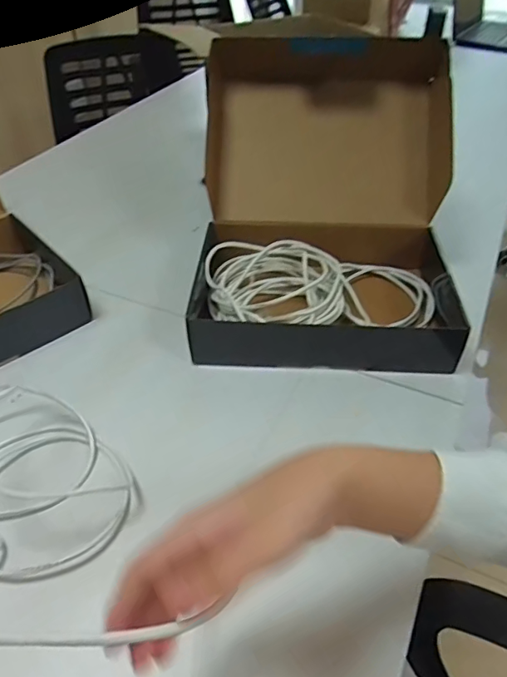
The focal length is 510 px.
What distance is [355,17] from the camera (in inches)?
57.35

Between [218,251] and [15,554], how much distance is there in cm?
44.9

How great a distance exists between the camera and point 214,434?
0.610 m

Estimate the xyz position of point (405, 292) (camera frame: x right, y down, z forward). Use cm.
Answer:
(22.7, -6.9, 76.0)

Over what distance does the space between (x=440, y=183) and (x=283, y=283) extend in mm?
268

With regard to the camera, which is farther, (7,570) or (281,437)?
(281,437)

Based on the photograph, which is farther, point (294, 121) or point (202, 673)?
point (294, 121)

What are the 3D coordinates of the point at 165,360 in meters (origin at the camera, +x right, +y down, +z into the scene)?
(-0.114, 0.029, 0.658)

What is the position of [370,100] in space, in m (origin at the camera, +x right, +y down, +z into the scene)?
(0.177, -0.361, 0.768)

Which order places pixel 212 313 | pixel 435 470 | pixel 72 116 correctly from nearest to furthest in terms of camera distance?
pixel 435 470
pixel 212 313
pixel 72 116

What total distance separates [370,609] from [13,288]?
2.208ft

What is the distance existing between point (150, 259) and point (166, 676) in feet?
1.902

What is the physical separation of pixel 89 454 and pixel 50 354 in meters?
0.179

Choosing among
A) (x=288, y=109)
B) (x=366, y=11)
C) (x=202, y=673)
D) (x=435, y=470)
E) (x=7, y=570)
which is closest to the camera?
(x=435, y=470)

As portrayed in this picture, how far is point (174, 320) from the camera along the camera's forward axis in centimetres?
70.4

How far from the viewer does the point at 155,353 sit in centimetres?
66.6

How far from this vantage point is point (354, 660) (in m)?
0.401

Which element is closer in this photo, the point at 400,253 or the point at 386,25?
the point at 400,253

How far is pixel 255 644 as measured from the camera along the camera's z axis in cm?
40.7

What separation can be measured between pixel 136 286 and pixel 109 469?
0.324m

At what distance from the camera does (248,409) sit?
2.031 feet

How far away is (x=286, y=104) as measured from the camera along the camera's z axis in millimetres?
811

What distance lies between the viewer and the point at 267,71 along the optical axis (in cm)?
77.5
